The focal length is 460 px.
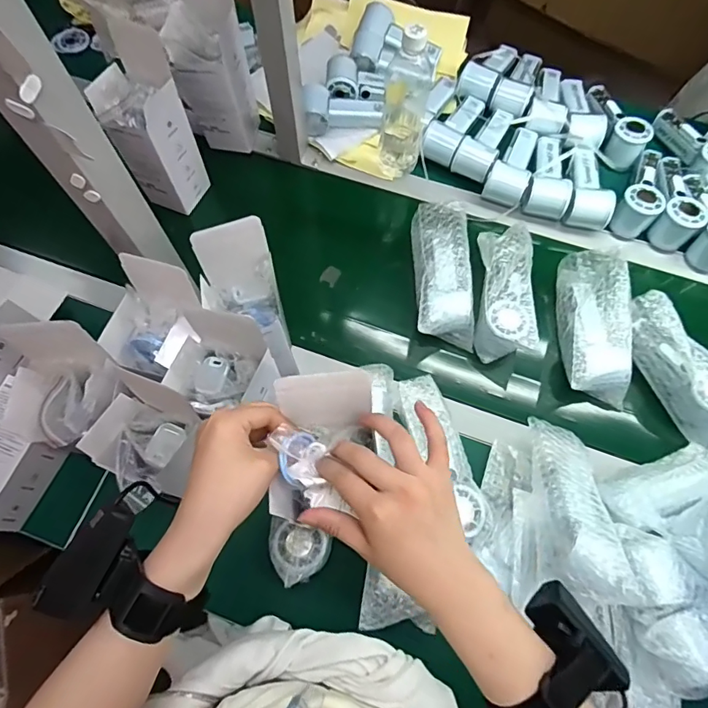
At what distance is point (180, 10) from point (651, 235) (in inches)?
29.05

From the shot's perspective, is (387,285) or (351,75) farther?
(387,285)

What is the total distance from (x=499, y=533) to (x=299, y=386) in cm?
33.0

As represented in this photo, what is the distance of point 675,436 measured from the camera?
0.613m

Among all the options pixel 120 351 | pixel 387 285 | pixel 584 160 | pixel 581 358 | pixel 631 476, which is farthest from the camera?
pixel 387 285

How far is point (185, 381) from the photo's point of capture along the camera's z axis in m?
0.461

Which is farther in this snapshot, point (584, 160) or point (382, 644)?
point (584, 160)

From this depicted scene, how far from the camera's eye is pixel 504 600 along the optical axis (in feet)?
1.000

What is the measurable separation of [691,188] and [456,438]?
557 mm

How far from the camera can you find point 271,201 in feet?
2.895

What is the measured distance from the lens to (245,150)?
30.45 inches

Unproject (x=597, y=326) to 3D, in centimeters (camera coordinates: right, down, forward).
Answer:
(32.4, -3.6, 61.6)

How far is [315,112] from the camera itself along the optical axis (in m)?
0.745

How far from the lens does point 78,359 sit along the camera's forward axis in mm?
439

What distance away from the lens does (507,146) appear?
29.51 inches

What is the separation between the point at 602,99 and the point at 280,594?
35.18 inches

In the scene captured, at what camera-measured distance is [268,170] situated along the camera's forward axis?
84.4 centimetres

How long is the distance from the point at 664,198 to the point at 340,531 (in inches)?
26.65

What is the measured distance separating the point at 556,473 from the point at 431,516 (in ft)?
0.877

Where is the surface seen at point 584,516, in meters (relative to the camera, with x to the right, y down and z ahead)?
(0.237, 0.166, 0.475)

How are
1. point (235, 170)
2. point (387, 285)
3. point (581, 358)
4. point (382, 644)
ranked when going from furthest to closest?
point (387, 285), point (235, 170), point (581, 358), point (382, 644)

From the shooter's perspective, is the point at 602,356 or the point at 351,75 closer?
the point at 602,356

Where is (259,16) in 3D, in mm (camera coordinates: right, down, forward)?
(-111, -399, 548)
